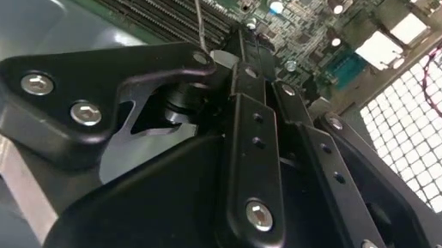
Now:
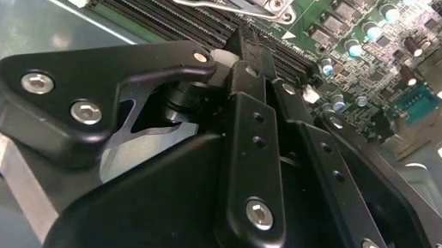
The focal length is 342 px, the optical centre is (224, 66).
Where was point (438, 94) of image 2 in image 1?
[357, 51]
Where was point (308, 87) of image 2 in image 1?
hidden
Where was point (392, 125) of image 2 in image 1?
[322, 90]
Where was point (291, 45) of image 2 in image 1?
[213, 3]
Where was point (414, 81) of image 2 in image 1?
[337, 41]
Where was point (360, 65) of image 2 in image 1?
[286, 26]
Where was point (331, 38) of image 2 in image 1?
out of view
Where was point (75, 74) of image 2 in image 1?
on the gripper
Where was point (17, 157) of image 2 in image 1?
on the gripper
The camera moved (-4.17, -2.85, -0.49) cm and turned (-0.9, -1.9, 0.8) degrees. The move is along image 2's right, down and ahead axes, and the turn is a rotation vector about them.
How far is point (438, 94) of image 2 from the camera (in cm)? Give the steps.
Same point in image 1: (357, 51)
Lens distortion: small
With the camera's turn undone = (357, 51) rotated by (0.9, 1.9, -0.8) degrees = (370, 43)
Parallax in x = 370 - 438 = -68 px
Pixels from centre = 370 - 224 = 146 px
Depth = (focal length * move right - pixels from centre * move ahead) / parallax = (342 * (-4.17) - 146 * (-0.49)) / (-68) = (-1426.14 - (-71.54)) / (-68) = -1354.6 / (-68) = 19.9 cm
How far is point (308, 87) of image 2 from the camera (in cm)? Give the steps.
Same point in image 1: hidden, so can't triangulate
Depth by eye ≈ 21.2 cm
